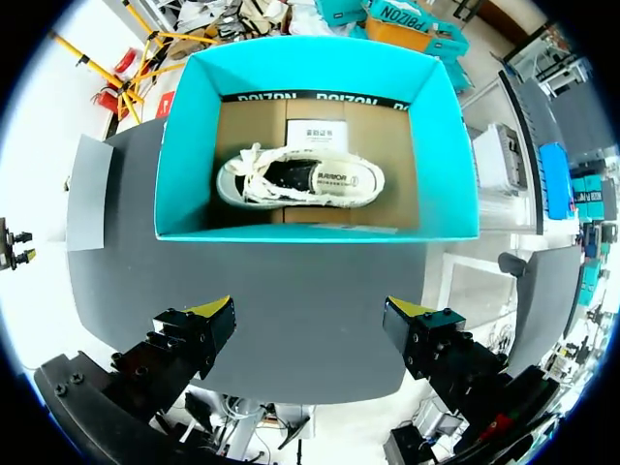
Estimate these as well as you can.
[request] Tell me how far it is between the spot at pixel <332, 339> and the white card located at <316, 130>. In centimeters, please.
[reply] approximately 39.5 centimeters
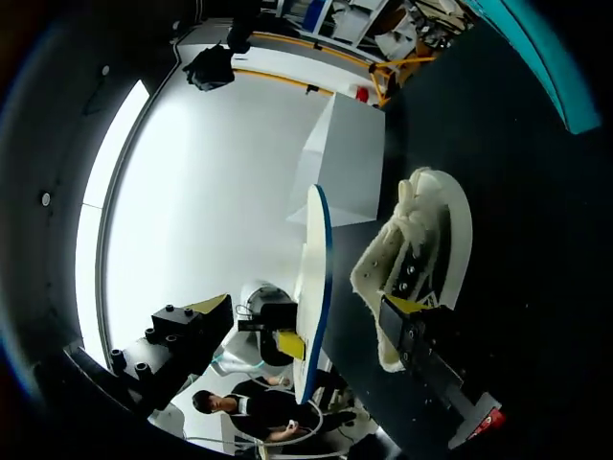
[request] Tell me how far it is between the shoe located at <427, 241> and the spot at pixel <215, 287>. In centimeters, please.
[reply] approximately 160.1 centimeters
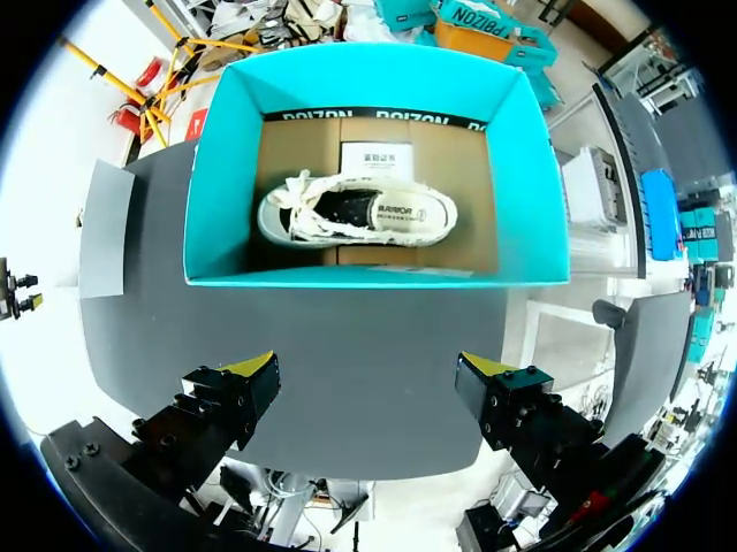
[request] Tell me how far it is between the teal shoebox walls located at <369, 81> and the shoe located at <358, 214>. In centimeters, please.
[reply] approximately 19.7 centimeters
